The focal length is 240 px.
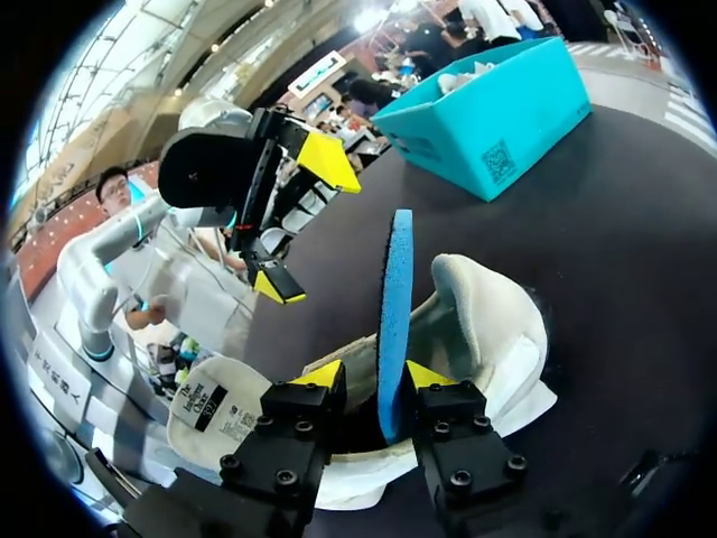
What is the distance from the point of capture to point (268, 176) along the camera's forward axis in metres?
0.17

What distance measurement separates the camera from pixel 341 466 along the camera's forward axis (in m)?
0.08

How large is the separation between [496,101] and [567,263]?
0.623 feet

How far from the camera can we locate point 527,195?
8.81 inches

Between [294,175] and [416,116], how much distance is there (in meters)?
1.19

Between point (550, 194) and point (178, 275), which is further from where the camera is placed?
point (178, 275)

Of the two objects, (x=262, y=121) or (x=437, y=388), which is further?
(x=262, y=121)

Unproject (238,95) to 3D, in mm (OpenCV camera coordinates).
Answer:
(-3853, -5082, 4354)

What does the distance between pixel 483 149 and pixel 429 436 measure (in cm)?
27.1

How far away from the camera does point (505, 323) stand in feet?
0.26

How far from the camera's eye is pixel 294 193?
4.068 feet

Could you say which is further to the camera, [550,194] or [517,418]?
[550,194]

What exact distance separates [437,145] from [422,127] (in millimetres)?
31

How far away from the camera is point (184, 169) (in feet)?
0.39

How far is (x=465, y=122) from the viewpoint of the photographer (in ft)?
0.65

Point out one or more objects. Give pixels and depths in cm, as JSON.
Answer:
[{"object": "insole", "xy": [396, 319], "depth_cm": 8.8}]

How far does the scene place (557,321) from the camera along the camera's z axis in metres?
0.14

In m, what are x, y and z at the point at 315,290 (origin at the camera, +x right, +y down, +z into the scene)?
(-0.116, 0.030, 0.455)
